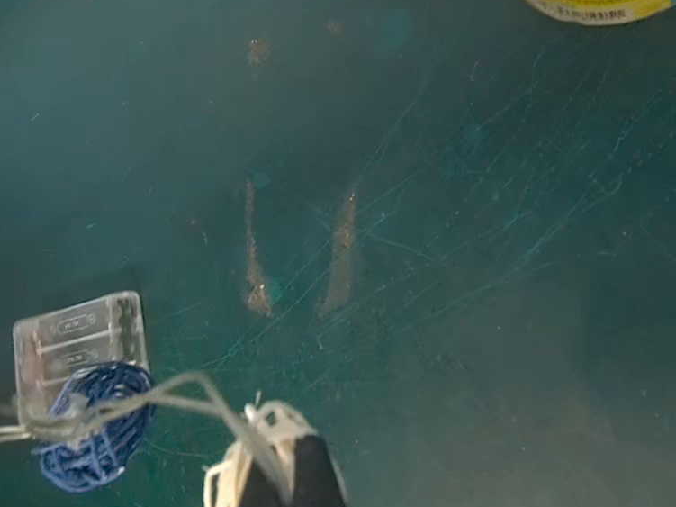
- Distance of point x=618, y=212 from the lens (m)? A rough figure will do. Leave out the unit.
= 0.21
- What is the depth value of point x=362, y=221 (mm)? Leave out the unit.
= 252
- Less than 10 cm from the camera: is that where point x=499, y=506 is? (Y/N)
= N
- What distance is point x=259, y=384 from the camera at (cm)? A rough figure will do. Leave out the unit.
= 27
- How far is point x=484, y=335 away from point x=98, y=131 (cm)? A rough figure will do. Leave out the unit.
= 23
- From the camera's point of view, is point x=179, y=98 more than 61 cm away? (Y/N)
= N
